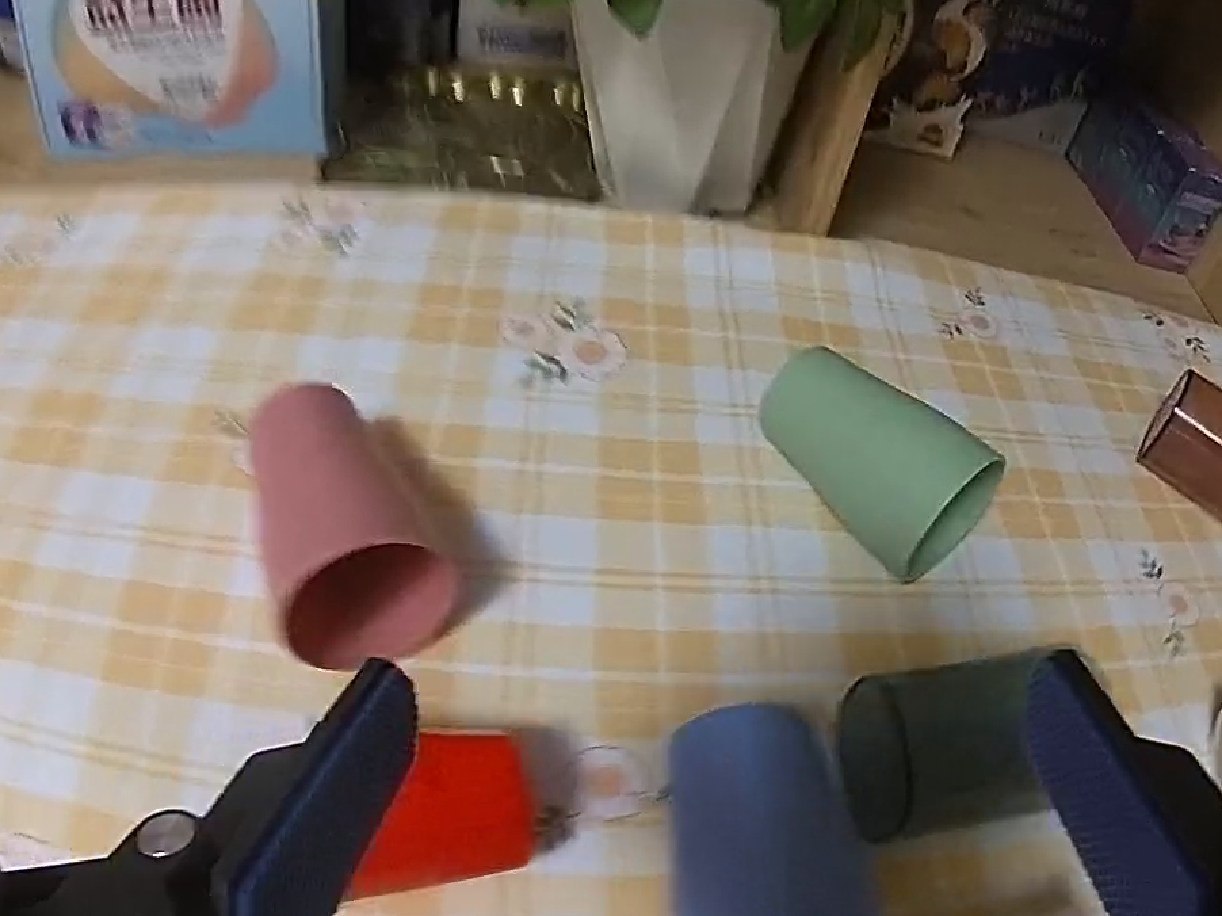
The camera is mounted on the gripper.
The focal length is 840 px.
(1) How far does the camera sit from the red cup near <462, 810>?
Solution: 22.6cm
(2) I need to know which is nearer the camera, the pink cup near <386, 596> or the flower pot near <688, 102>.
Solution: the pink cup
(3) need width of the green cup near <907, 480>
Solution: 6.3cm
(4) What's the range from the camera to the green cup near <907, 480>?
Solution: 34.7cm
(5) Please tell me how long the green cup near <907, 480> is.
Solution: 12.2cm
